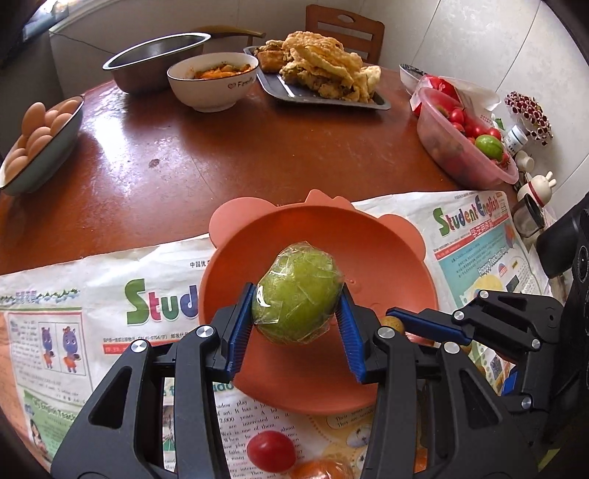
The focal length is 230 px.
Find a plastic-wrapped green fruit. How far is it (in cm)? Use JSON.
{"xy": [296, 293], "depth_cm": 9.7}
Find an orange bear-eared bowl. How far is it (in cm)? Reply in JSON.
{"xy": [368, 236], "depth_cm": 16.2}
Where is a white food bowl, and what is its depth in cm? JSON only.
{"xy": [214, 83], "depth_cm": 18.5}
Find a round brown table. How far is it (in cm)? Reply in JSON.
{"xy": [221, 158], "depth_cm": 20.1}
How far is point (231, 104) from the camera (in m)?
0.240
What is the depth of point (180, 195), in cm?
17.4
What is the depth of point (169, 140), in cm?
20.5
